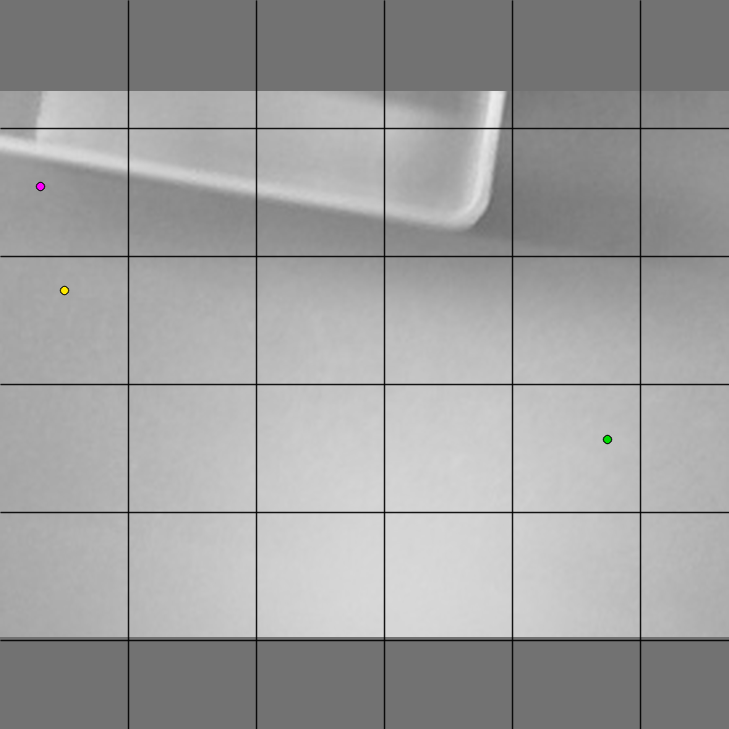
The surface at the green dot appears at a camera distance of 30.2 centimeters.
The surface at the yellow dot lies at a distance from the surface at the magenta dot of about 3.3 centimeters.
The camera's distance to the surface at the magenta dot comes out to 31.1 centimeters.
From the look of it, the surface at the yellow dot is 31.1 centimeters from the camera.
